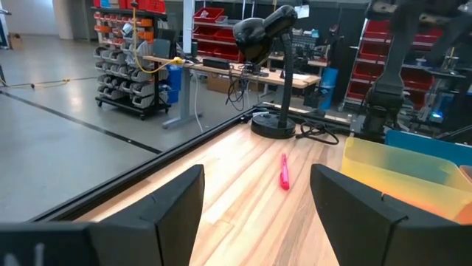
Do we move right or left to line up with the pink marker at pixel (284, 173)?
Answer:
Right.
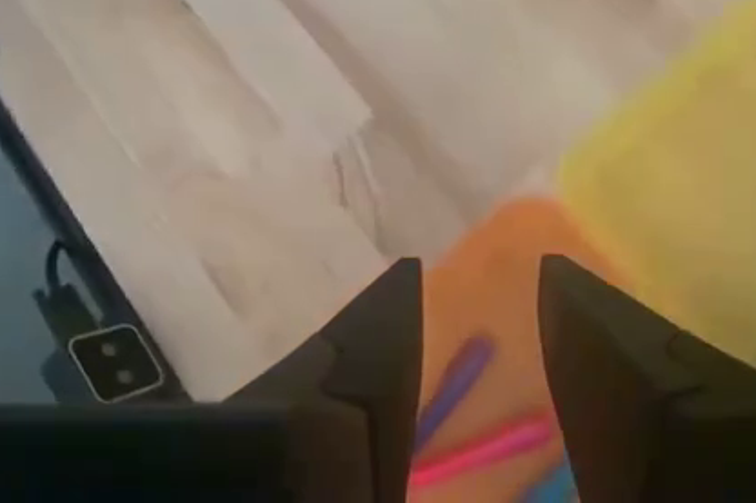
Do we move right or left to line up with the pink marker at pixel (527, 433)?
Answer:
Right.
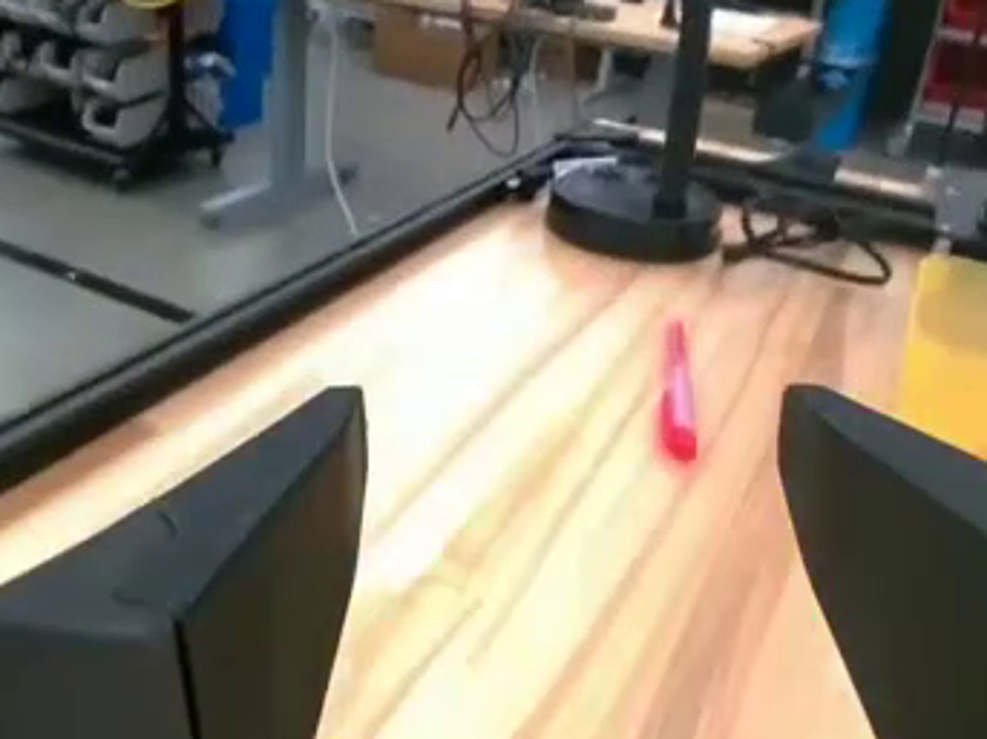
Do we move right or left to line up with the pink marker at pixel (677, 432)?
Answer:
Right.
